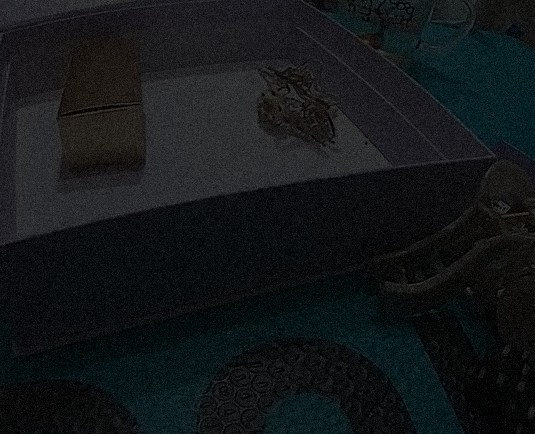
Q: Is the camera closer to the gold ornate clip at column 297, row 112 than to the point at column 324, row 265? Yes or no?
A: no
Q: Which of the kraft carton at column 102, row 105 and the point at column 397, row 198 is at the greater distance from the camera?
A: the kraft carton at column 102, row 105
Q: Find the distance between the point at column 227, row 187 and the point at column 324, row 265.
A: 7.2 cm
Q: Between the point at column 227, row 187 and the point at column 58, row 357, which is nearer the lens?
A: the point at column 58, row 357
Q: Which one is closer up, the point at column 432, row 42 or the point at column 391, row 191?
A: the point at column 391, row 191
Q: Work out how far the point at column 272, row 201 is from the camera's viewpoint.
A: 17.2 cm
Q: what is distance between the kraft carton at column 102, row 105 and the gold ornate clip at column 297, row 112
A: 11.5 cm
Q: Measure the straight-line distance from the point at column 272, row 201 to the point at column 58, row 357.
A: 10.3 cm
